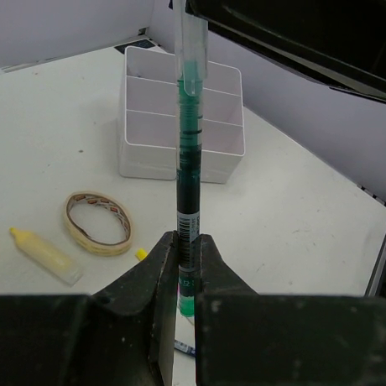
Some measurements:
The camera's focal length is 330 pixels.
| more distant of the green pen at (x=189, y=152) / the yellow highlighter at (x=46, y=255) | the yellow highlighter |
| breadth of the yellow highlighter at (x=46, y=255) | 2.7 cm |
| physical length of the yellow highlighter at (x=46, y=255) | 10.3 cm |
